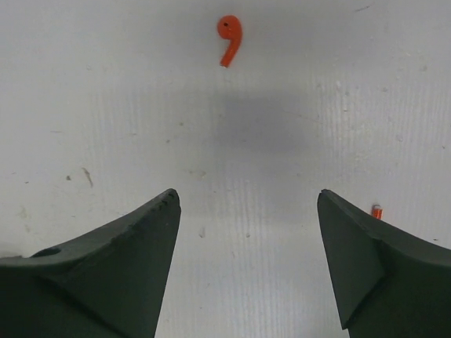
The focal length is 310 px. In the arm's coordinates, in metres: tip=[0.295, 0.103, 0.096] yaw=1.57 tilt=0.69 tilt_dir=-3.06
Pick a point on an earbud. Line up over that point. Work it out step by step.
Earbud: pixel (229, 24)
Where the gripper would land: (257, 163)
Gap right in the picture ≈ -0.019 m
Gap up in the picture ≈ 0.095 m
Picture right, in the arm's axes = (cos(yaw), sin(yaw)) = (cos(1.57), sin(1.57)) = (0.001, 1.000)
Picture up, in the arm's axes = (-sin(yaw), cos(yaw)) = (-1.000, 0.001)
Move = gap right * picture right + gap up * picture up = -0.019 * (0.001, 1.000) + 0.095 * (-1.000, 0.001) = (-0.095, -0.019) m
New position = tip + move = (0.295, 0.103) + (-0.095, -0.019) = (0.200, 0.084) m
Length of the move = sqrt((-0.095)^2 + (-0.019)^2) = 0.097 m
Lined up before moving (within 0.02 m)? 0.097 >= 0.02, so no
